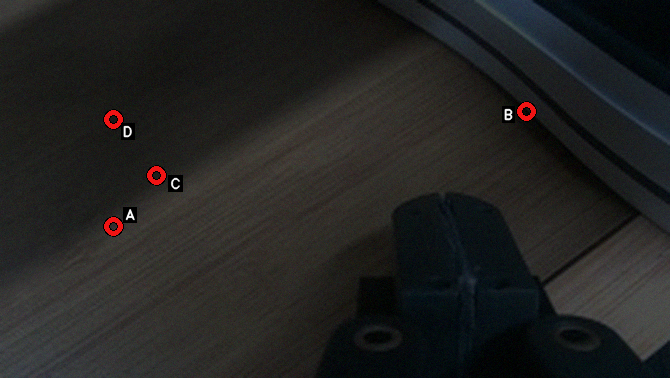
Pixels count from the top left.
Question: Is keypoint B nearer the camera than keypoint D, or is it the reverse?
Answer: keypoint B

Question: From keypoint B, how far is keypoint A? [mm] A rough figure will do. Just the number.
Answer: 96

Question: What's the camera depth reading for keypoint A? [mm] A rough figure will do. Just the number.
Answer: 134

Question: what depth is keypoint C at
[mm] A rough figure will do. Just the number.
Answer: 139

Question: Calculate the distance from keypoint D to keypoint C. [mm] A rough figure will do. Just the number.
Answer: 22

